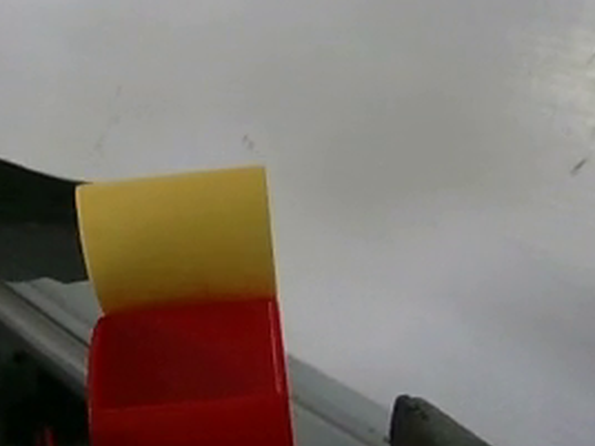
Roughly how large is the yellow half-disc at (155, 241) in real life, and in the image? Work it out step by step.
Real size: about 3.1 cm
Edge pixels: (83, 249), (269, 230)
Size in pixels = sqrt((269 - 83)^2 + (249 - 230)^2) = 187 px
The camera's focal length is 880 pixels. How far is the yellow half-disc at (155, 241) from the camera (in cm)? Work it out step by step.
Distance = focal length * real size / size in pixels = 880 * 3.1 / 187 = 14.6 cm
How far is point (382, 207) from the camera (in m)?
0.34
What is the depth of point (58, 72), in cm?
54.4
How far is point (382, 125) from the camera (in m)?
0.34
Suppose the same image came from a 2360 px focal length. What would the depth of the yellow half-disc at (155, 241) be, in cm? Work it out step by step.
Distance = focal length * real size / size in pixels = 2360 * 3.1 / 187 = 39.1 cm
